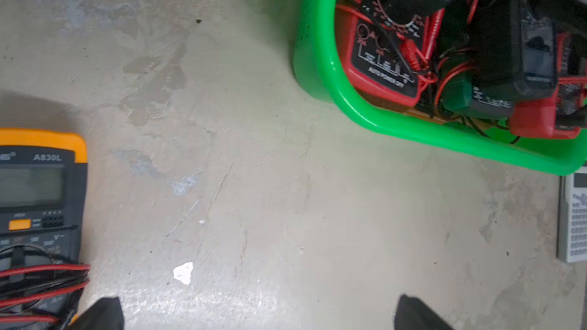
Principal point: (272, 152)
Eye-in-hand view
In the camera frame (x right, y down, z forward), what are the coordinates of the multimeter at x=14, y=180 if the origin is placed at the point where the gripper's fingertips meet? Use millimeters.
(-145, -33, 75)
